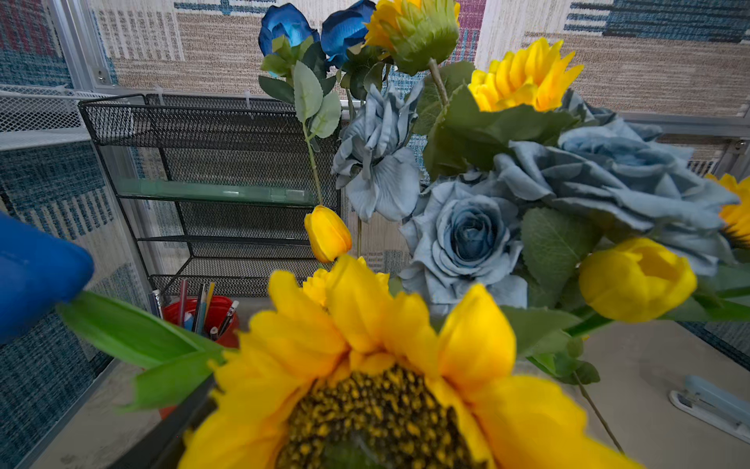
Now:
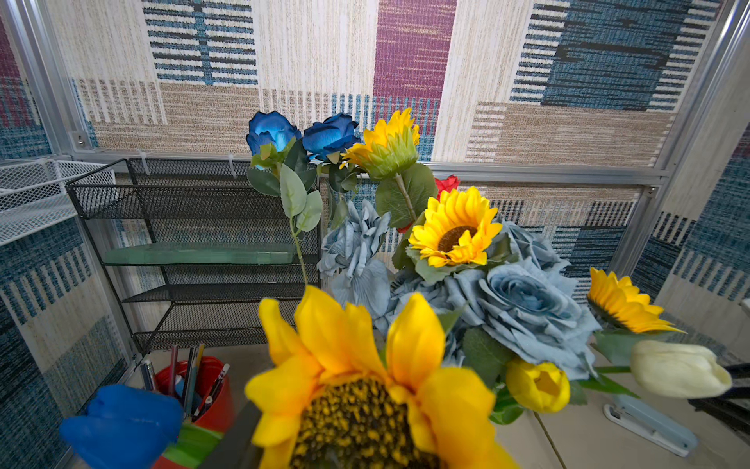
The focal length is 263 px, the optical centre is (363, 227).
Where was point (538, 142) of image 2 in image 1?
[596, 84]
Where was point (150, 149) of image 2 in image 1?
[168, 88]
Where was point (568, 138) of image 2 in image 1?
[634, 79]
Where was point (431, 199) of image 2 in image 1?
[476, 71]
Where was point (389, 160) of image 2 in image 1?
[423, 27]
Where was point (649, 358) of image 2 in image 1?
out of view
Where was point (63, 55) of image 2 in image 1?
out of view
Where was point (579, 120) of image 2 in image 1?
[650, 55]
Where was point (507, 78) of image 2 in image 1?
[561, 1]
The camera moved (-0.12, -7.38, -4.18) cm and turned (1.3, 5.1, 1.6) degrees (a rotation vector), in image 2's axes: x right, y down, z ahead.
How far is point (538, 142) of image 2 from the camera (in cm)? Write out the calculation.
In image 1: (596, 84)
Lens distortion: small, but non-square pixels can throw off triangulation
Depth ≈ 56.1 cm
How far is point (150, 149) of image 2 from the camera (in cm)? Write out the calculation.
In image 1: (168, 88)
Lens distortion: small, but non-square pixels can throw off triangulation
Depth ≈ 46.6 cm
